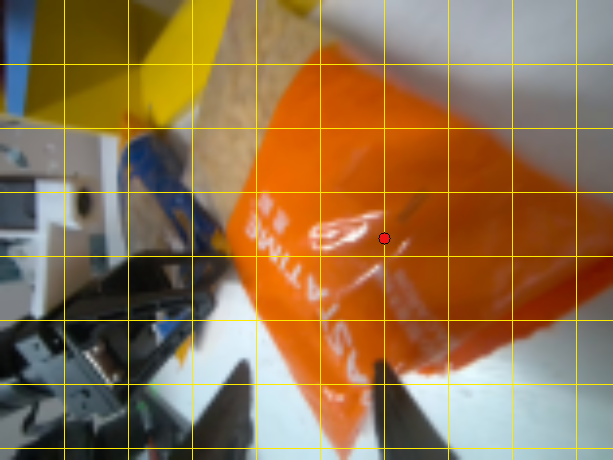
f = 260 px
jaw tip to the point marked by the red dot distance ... 57 millimeters
